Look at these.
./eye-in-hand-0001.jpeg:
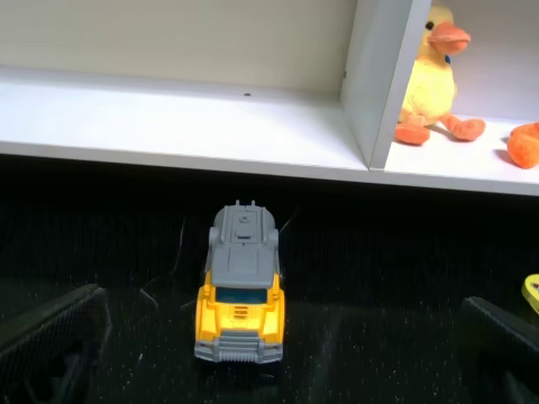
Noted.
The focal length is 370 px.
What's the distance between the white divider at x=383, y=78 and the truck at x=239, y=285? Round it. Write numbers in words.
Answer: Nineteen centimetres
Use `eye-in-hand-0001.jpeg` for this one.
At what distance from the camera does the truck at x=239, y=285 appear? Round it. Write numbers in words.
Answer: Twenty-one centimetres
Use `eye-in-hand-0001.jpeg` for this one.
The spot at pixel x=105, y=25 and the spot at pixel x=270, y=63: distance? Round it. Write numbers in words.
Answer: Twenty centimetres
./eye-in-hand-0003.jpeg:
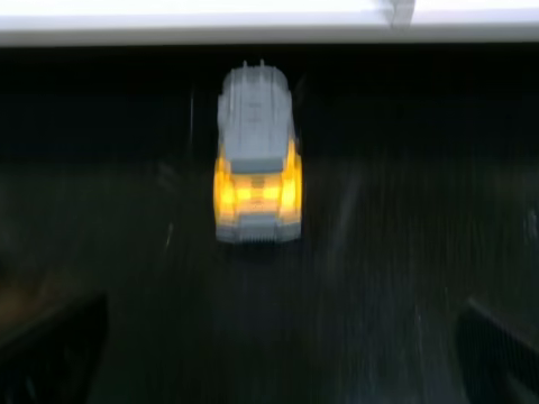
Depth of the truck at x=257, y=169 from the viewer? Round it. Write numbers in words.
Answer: Twenty-one centimetres
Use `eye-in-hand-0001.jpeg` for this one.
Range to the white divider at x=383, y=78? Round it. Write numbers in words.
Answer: Twenty-eight centimetres
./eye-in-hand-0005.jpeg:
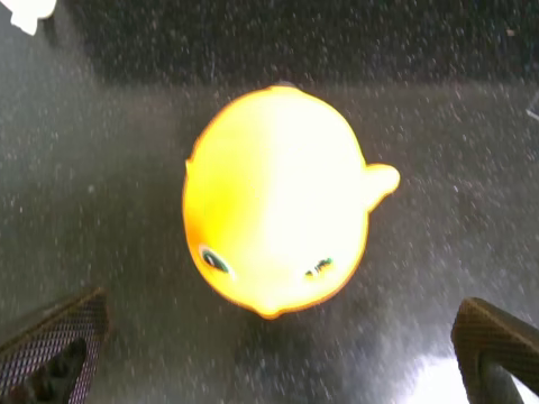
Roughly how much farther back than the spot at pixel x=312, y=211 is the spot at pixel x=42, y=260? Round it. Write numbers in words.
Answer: Fifteen centimetres
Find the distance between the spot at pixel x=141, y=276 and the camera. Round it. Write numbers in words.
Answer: Twenty-three centimetres
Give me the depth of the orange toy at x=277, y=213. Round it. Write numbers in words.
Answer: Nine centimetres
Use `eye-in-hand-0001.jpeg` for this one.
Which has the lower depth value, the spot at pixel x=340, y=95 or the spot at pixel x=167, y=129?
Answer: The spot at pixel x=167, y=129
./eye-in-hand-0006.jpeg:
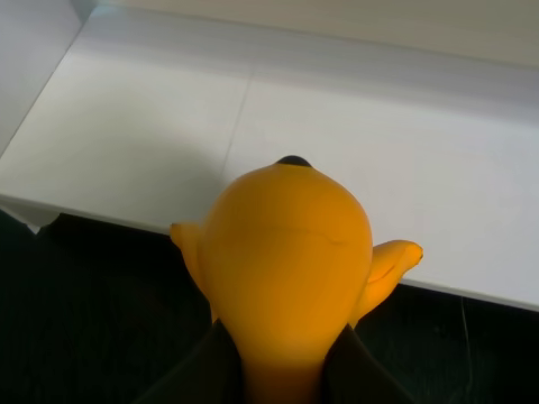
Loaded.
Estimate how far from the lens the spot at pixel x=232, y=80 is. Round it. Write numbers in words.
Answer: Twenty-nine centimetres
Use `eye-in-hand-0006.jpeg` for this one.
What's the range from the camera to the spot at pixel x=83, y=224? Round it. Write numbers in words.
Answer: Thirty-four centimetres
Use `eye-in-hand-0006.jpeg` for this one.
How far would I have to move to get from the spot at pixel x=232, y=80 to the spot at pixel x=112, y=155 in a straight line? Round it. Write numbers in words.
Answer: Eleven centimetres
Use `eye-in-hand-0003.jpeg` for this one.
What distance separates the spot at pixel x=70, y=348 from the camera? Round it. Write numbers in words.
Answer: Eight centimetres
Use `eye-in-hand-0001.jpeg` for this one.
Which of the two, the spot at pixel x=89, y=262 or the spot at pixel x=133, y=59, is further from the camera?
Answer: The spot at pixel x=133, y=59
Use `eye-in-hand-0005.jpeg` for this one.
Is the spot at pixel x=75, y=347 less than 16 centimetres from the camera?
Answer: Yes
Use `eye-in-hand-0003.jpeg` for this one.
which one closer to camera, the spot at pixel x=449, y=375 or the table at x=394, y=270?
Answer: The spot at pixel x=449, y=375
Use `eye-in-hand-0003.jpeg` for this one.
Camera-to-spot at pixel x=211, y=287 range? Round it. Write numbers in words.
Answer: Twenty-four centimetres
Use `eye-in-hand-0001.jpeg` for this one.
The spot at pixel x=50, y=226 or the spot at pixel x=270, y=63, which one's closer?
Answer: The spot at pixel x=50, y=226
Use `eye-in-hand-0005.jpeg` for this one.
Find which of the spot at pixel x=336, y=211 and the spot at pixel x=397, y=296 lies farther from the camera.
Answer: The spot at pixel x=397, y=296
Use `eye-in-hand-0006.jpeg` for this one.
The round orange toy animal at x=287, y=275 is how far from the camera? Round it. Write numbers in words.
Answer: Seven centimetres
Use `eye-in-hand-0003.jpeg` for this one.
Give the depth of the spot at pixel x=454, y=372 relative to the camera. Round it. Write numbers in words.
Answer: Twenty-one centimetres
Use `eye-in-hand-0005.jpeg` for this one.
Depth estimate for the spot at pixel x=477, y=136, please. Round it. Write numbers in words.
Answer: Twenty-three centimetres
